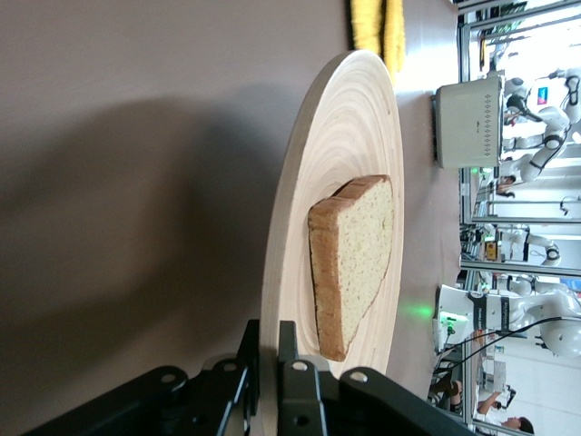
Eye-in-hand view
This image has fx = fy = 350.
- What distance is the toast from the camera at?
- Approximately 10.2 in
- Can you tell how much farther the camera is from the spot at pixel x=302, y=232 than from the spot at pixel x=11, y=229?
- Approximately 2.6 in
